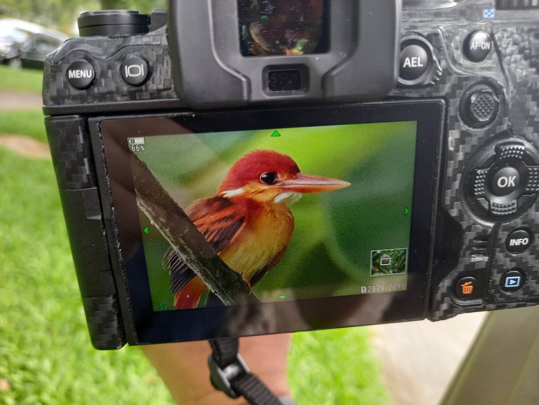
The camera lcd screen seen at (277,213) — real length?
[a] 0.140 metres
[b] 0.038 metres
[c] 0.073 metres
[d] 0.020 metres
c
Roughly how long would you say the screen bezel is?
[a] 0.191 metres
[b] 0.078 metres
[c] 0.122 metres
b
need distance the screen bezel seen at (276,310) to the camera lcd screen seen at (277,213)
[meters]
0.024 metres
